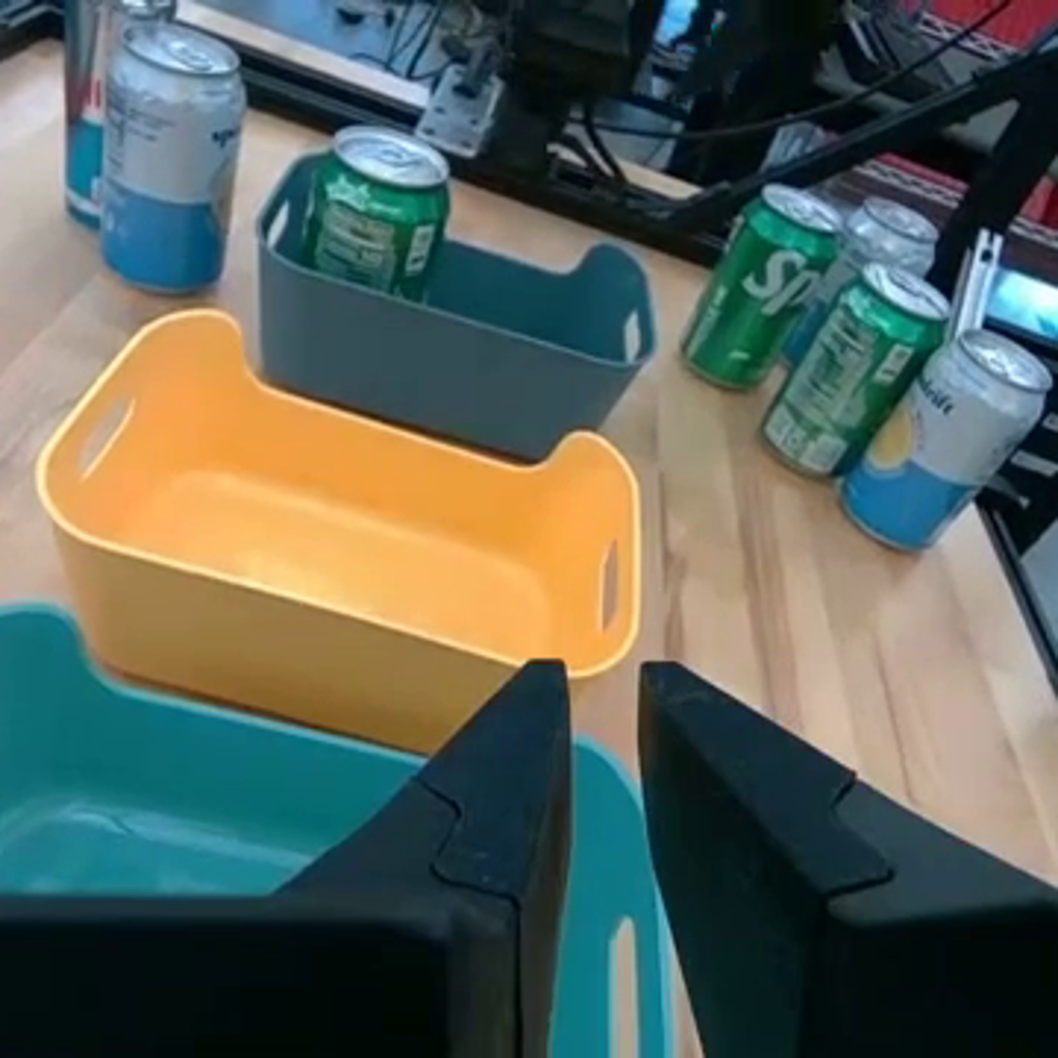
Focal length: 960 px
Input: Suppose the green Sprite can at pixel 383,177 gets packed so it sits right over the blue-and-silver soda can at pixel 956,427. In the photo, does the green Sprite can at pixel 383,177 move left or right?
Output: right
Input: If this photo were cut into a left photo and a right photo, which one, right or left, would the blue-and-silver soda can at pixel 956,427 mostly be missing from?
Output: left
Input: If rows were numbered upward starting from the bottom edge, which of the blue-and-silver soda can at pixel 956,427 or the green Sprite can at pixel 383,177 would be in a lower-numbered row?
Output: the blue-and-silver soda can
